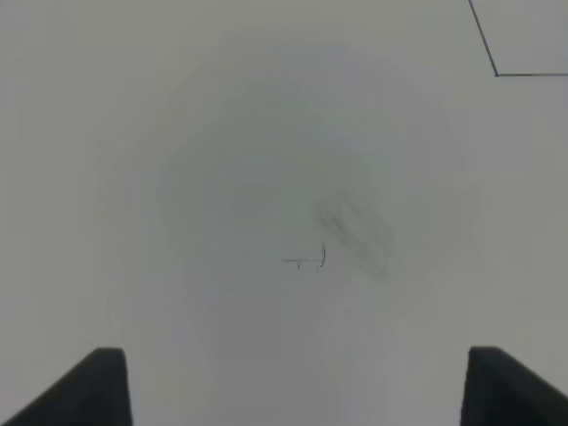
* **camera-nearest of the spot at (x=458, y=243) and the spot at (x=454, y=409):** The spot at (x=454, y=409)
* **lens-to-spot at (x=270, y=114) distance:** 475mm
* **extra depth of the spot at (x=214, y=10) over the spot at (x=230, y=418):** 209mm
